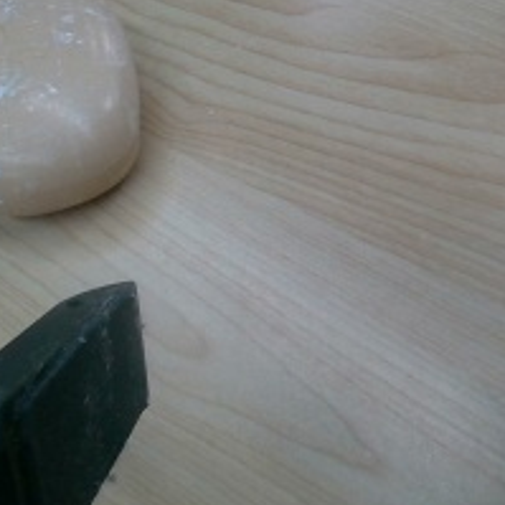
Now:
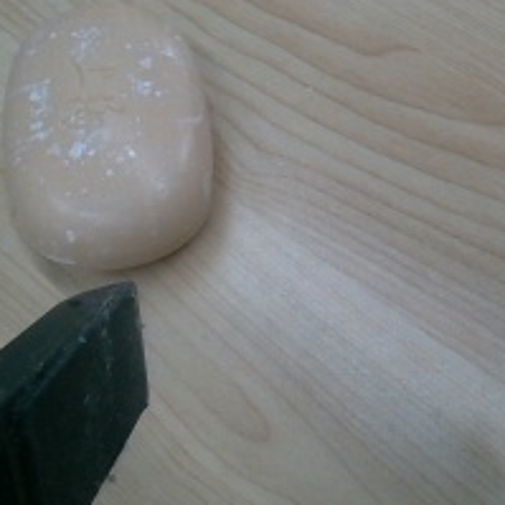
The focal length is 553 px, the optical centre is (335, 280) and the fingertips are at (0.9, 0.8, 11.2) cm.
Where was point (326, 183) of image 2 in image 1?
[256, 123]
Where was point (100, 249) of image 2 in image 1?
[24, 184]
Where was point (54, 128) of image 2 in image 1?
out of view
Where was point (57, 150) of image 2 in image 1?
out of view
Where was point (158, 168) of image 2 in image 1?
[79, 102]
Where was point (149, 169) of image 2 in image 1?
[70, 103]
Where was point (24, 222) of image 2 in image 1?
out of view
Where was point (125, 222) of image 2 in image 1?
[47, 152]
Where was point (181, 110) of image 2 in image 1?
[103, 54]
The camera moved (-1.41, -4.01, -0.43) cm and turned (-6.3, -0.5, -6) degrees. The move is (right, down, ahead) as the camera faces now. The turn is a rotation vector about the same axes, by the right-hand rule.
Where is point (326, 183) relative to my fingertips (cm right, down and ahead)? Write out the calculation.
Same point in image 1: (256, 123)
Lens distortion: small
Without the rotation = (256, 123) rotated by (6.3, 0.5, 6) degrees = (279, 48)
Parallax in y = 48 − 183 = -135 px
Pixels from centre = 48 − 280 = -232 px
Depth = (focal length × move down − pixels from centre × move ahead) / parallax = (553 × (-4.01) − (-232) × (-0.43)) / (-135) = (-2217.53 − 99.76) / (-135) = -2317.29 / (-135) = 17.2 cm
Right of the camera = (x − centre x) × depth / focal length = (326 − 335) × 17.2 / 553 = -0.3 cm
Down from the camera = (y − centre y) × depth / focal length = (183 − 280) × 17.2 / 553 = -3.0 cm
Offset = (right, down, depth) − fingertips = (-0.3, -3.0, 17.2) − (0.9, 0.8, 11.2) = (-1.2, -3.8, 6.0) cm
Between the fingers? no
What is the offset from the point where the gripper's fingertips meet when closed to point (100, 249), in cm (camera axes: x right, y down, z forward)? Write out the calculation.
Same point in image 1: (24, 184)
Lens distortion: small
Without the rotation = (24, 184) rotated by (6.3, 0.5, 6) degrees = (37, 88)
Parallax in y = 88 − 249 = -161 px
Pixels from centre = 88 − 280 = -192 px
Depth = (focal length × move down − pixels from centre × move ahead) / parallax = (553 × (-4.01) − (-192) × (-0.43)) / (-161) = (-2217.53 − 82.56) / (-161) = -2300.09 / (-161) = 14.3 cm
Right of the camera = (x − centre x) × depth / focal length = (100 − 335) × 14.3 / 553 = -6.1 cm
Down from the camera = (y − centre y) × depth / focal length = (249 − 280) × 14.3 / 553 = -0.8 cm
Offset = (right, down, depth) − fingertips = (-6.1, -0.8, 14.3) − (0.9, 0.8, 11.2) = (-7.0, -1.6, 3.1) cm
Between the fingers? no
